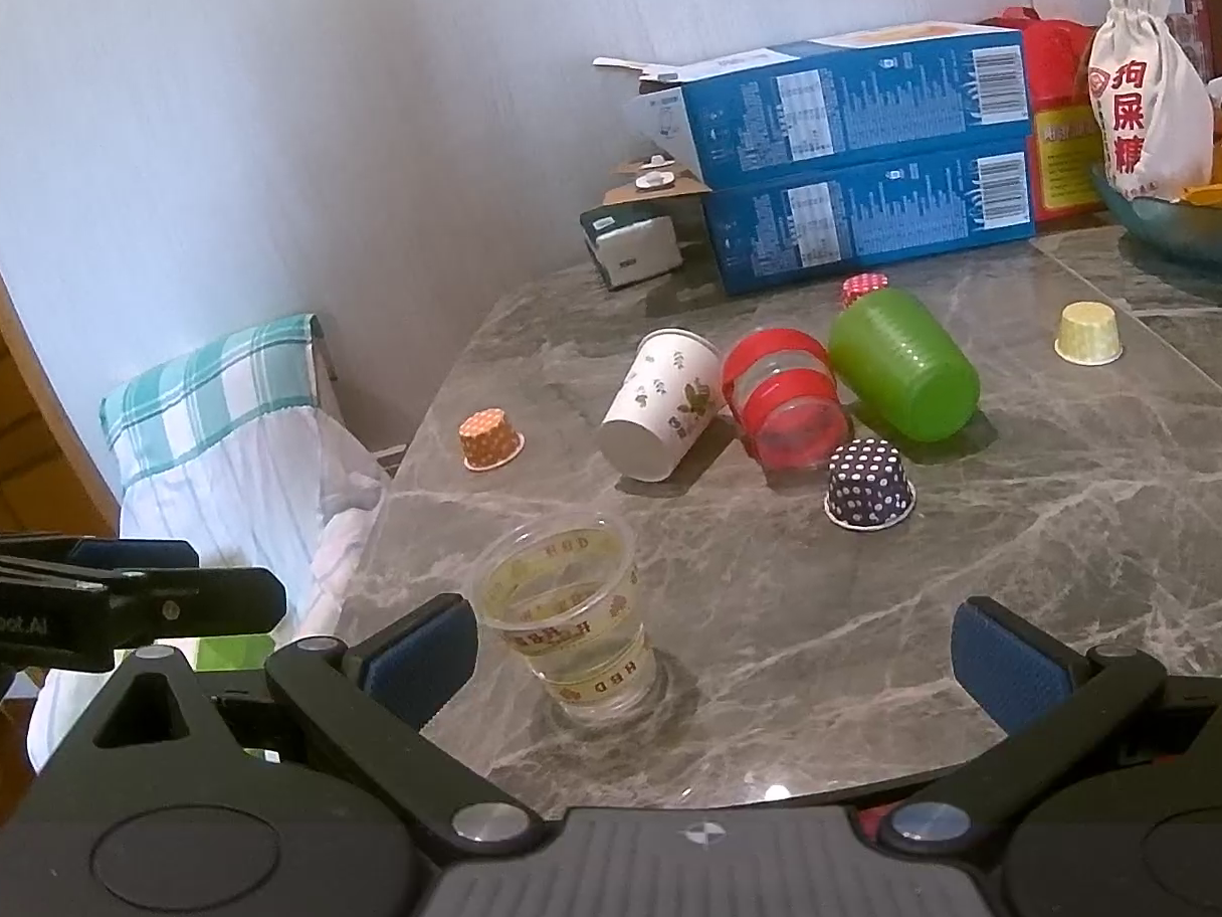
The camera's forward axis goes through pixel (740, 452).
**Question:** Where would the green plastic cup be in the camera's coordinate system (x right, y up, z backward)? Give x, y, z in metres.
**Answer:** 0.101, 0.039, -0.419

**Question:** Tell me the x, y and z of the white pouch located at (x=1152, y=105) as seen from the camera, in metres, with x right, y up, z backward.
**Answer:** 0.346, 0.253, -0.484

